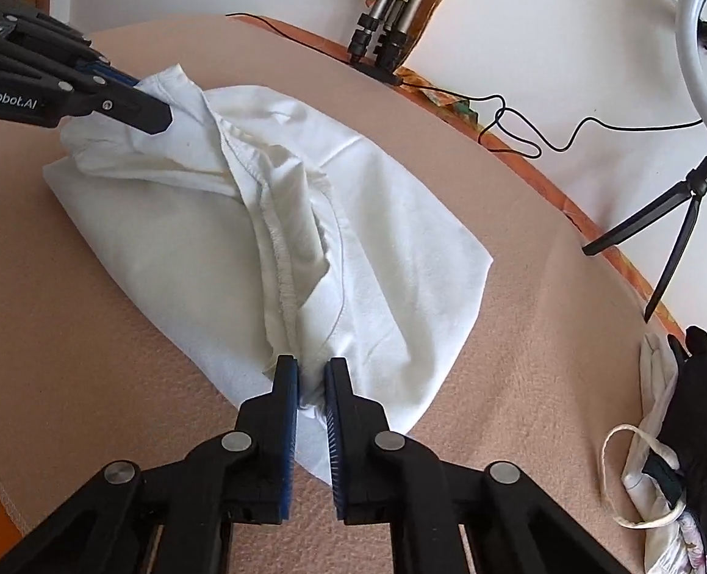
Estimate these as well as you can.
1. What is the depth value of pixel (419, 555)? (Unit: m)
~0.050 m
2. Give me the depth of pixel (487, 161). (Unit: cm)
~40.2 cm
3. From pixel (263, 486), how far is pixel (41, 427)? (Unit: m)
~0.109 m
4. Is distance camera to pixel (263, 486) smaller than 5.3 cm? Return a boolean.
False
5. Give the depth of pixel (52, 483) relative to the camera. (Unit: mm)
~93 mm
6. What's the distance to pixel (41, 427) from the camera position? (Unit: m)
~0.103 m
